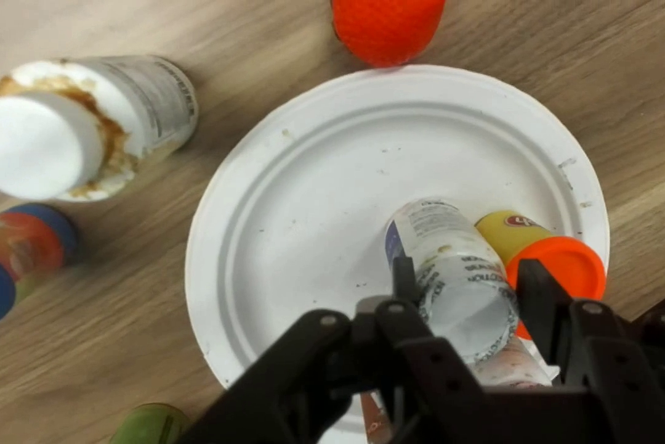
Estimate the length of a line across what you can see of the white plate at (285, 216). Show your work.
Physical span ≈ 19.4 cm
Opposite edges: (185, 262), (577, 141)
Span in the image = √((577 − 185)² + (262 − 141)²) = 410 px
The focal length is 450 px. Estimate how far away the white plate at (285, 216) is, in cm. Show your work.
Distance = focal length × physical span / span in the image = 450 × 19.4 / 410 = 21.3 cm
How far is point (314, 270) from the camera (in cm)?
24.1
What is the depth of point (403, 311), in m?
0.12
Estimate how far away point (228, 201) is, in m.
0.20
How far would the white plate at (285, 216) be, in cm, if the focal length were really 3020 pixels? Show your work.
Distance = focal length × physical span / span in the image = 3020 × 19.4 / 410 = 142.9 cm
